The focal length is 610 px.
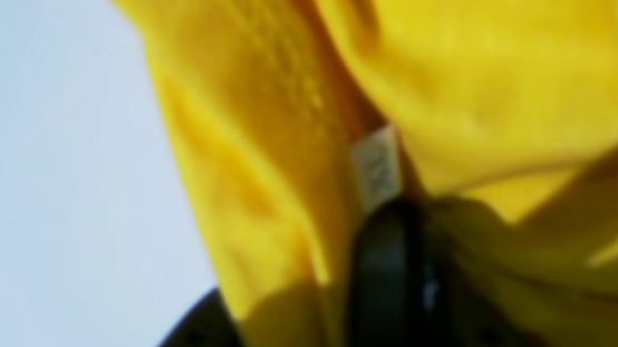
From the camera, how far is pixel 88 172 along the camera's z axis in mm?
134

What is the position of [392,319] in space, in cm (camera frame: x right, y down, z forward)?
(1.3, 2.2, 8.9)

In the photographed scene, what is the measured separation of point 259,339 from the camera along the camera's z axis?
0.087 m

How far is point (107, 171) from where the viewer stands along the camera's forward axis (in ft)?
0.432

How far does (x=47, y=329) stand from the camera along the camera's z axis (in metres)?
0.161

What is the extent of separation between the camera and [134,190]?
13.0 cm

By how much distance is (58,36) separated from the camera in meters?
0.125

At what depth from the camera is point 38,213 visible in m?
0.145

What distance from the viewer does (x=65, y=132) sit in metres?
0.132

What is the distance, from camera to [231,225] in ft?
0.302

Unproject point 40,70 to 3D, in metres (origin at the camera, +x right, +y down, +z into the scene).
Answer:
(-0.054, -0.020, 0.130)
